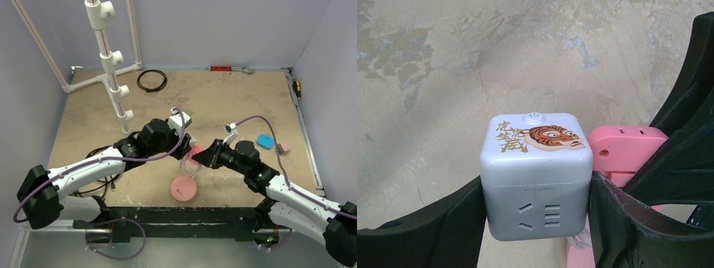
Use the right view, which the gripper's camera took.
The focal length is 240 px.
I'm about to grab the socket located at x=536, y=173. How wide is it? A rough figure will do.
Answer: That'd be about 5 centimeters.
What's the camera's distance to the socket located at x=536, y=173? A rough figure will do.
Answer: 11 centimeters or so.
